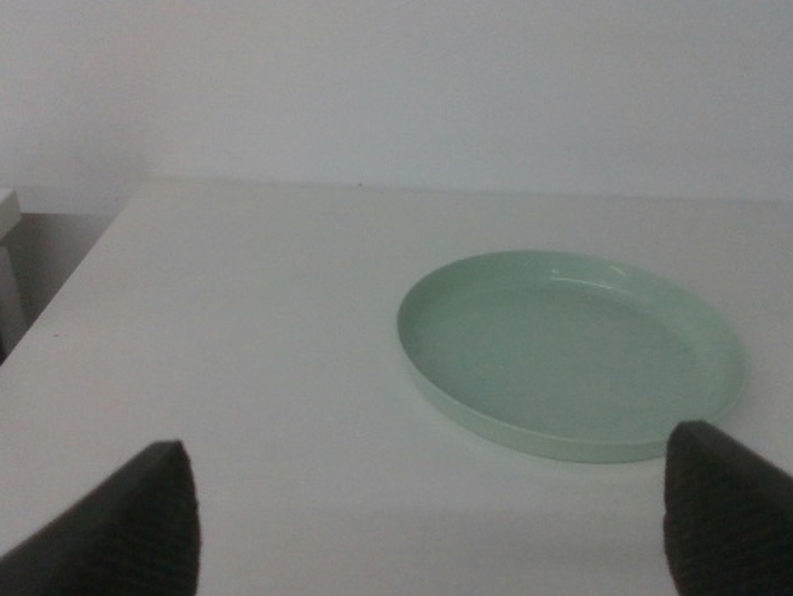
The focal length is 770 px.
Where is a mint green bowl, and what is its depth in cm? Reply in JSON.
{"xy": [570, 354], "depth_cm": 42.6}
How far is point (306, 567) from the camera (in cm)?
29.6
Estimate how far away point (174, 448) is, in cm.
11.3
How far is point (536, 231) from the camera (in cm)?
57.5
